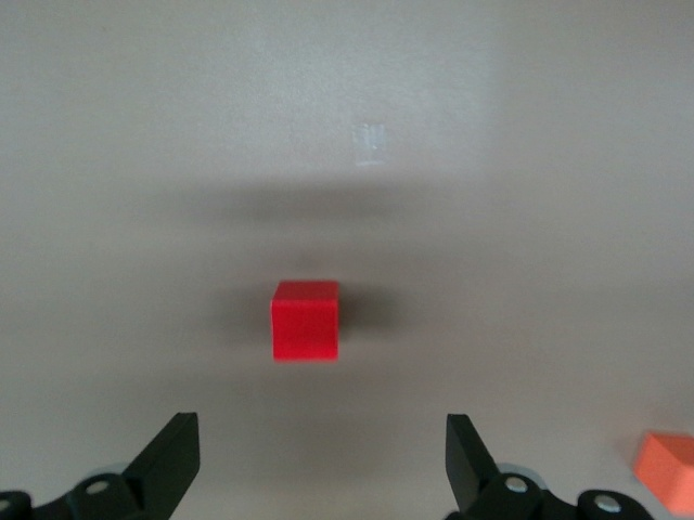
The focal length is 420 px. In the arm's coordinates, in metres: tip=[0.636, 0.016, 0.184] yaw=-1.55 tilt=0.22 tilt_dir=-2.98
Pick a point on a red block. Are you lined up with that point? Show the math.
Red block: pixel (305, 303)
Where the gripper would land: (330, 269)
Error right in the picture ≈ -0.017 m
Error up in the picture ≈ -0.011 m
Picture right, in the arm's axes = (cos(yaw), sin(yaw)) = (cos(-1.55), sin(-1.55)) = (0.021, -1.000)
Picture up, in the arm's axes = (-sin(yaw), cos(yaw)) = (1.000, 0.021)
Move = error right · picture right + error up · picture up = -0.017 · (0.021, -1.000) + (-0.011) · (1.000, 0.021) = (-0.011, 0.017) m
New position = tip + move = (0.636, 0.016) + (-0.011, 0.017) = (0.625, 0.033) m
Distance to move = √((-0.011)² + 0.017²) = 0.02025 m
Lined up (within 0.02 m)? 0.02025 ≥ 0.02, so no
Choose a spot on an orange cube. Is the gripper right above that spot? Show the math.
Orange cube: pixel (664, 466)
Where the gripper would land: (330, 269)
Error right in the picture ≈ 0.308 m
Error up in the picture ≈ -0.194 m
Picture right, in the arm's axes = (cos(yaw), sin(yaw)) = (cos(-1.55), sin(-1.55)) = (0.021, -1.000)
Picture up, in the arm's axes = (-sin(yaw), cos(yaw)) = (1.000, 0.021)
Move = error right · picture right + error up · picture up = 0.308 · (0.021, -1.000) + (-0.194) · (1.000, 0.021) = (-0.188, -0.312) m
New position = tip + move = (0.636, 0.016) + (-0.188, -0.312) = (0.448, -0.296) m
Distance to move = √((-0.188)² + (-0.312)²) = 0.364 m
Lined up (within 0.02 m)? 0.364 ≥ 0.02, so no
